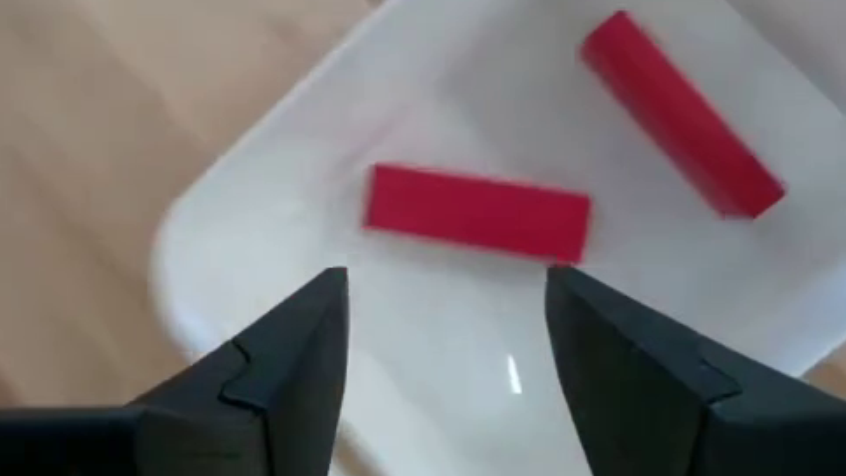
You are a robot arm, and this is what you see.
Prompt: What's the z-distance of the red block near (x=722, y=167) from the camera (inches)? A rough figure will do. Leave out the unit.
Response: 7

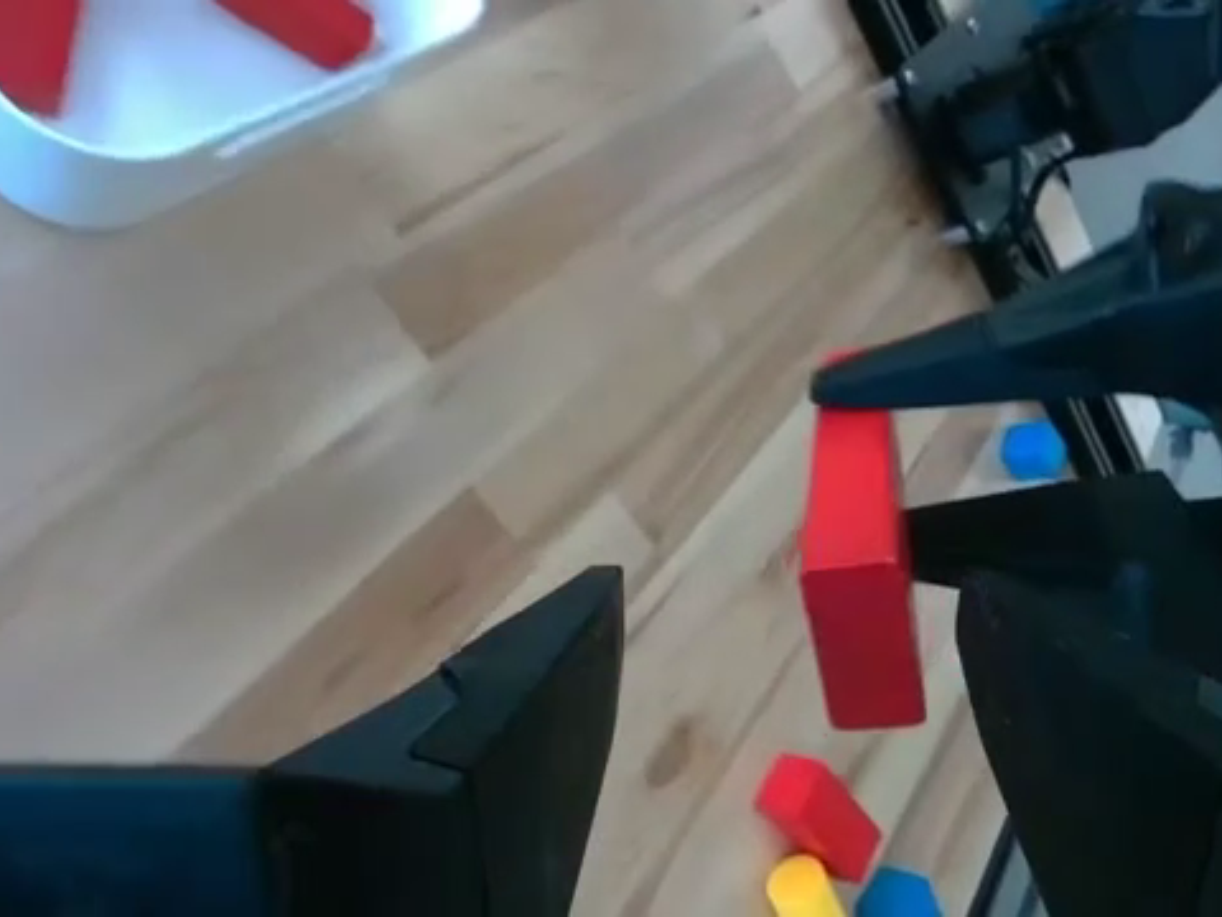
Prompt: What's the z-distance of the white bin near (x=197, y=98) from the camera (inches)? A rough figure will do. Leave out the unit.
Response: 10

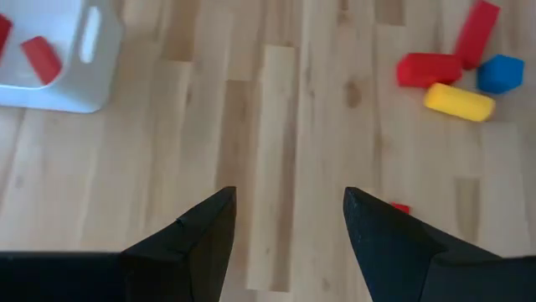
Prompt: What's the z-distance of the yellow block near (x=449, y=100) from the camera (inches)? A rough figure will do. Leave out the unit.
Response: 12

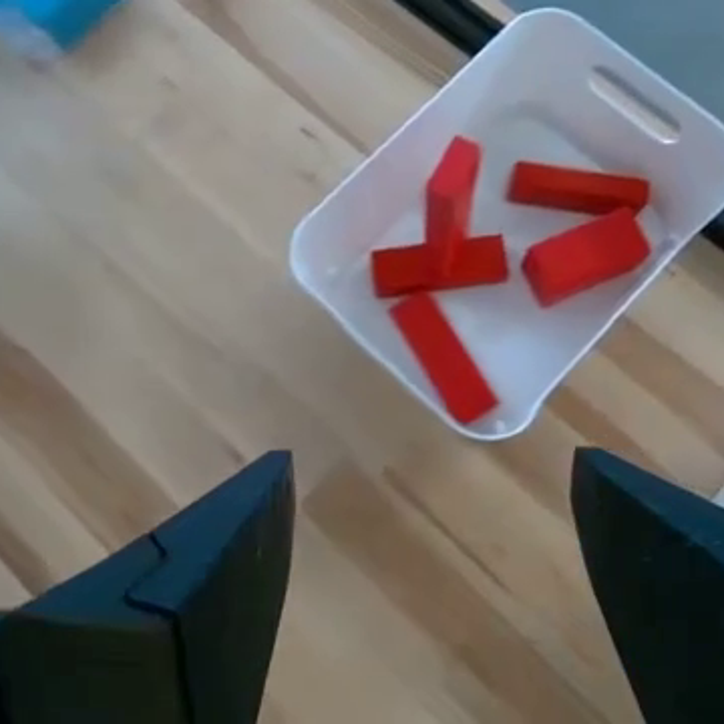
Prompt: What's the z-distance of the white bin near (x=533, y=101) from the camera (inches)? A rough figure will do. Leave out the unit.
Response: 16

